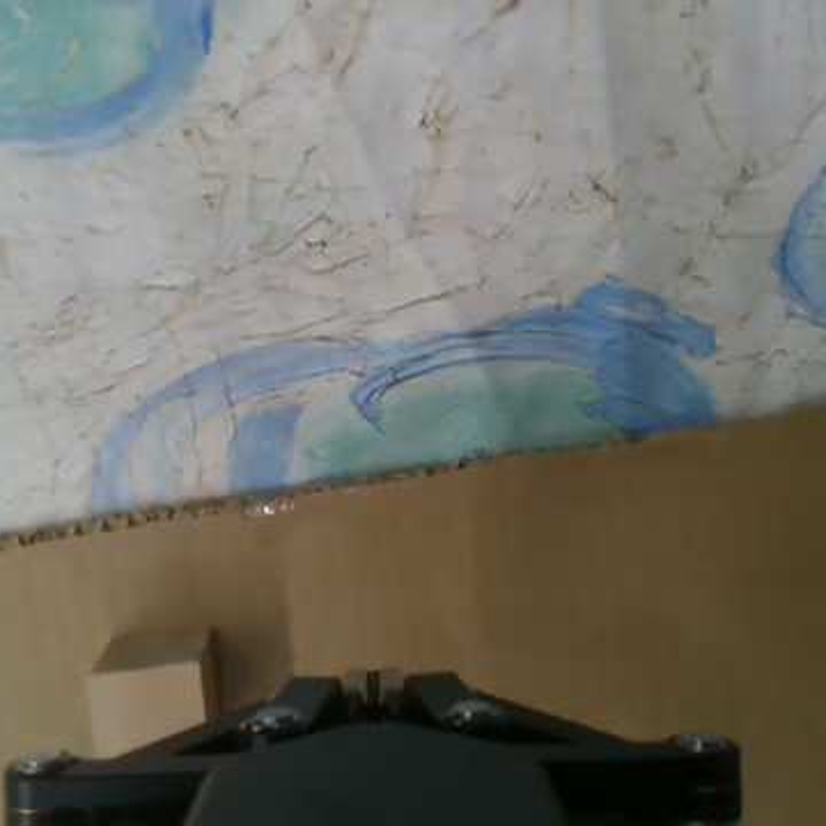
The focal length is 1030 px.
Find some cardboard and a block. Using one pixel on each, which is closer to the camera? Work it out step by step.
Cardboard: pixel (815, 581), depth ≈ 32.1 cm
Block: pixel (152, 675), depth ≈ 28.5 cm
Compare the depths: 28.5 < 32.1
Closer to the camera: block
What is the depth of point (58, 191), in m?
0.30
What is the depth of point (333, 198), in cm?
30.2
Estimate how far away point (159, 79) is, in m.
0.29
